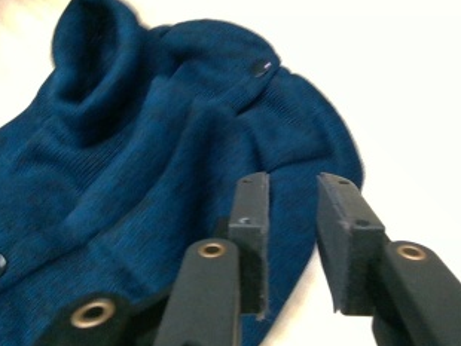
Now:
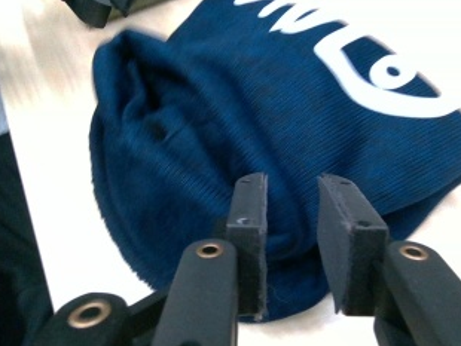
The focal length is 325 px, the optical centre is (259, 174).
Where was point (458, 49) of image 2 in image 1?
[330, 72]
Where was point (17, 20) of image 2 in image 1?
out of view
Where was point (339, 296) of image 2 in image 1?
on the gripper
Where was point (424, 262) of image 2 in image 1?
on the gripper
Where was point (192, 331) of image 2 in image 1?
on the gripper
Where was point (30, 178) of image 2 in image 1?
out of view
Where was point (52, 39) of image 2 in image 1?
out of view
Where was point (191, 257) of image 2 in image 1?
on the gripper
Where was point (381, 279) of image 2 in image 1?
on the gripper
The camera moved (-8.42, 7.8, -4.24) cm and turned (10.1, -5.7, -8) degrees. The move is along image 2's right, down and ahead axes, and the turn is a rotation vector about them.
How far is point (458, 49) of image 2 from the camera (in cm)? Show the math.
In image 1: (330, 72)
Lens distortion: small
Without the rotation = (330, 72) rotated by (-10.1, 5.7, 8) degrees = (371, 143)
Disparity in y = 143 - 49 = 94 px
Pixels from centre = 143 - 174 = -31 px
Depth = (focal length * move down - pixels from centre * move ahead) / disparity = (325 * 7.8 - (-31) * (-4.24)) / 94 = (2535 - 131.44) / 94 = 2403.56 / 94 = 25.6 cm
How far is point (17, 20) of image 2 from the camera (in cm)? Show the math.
In image 1: out of view, so can't triangulate
Depth by eye ~ 35.9 cm
